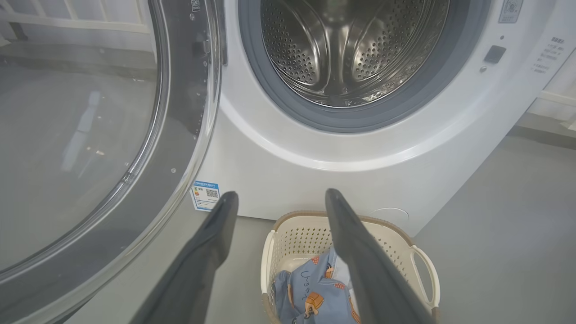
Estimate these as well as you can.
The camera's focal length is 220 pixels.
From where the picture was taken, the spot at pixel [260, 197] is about 19.3 in away.
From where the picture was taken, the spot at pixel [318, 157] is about 16.8 in away.
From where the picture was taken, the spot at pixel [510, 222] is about 25.6 in away.
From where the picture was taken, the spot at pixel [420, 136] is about 15.0 in away.
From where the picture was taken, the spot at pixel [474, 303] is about 18.1 in away.
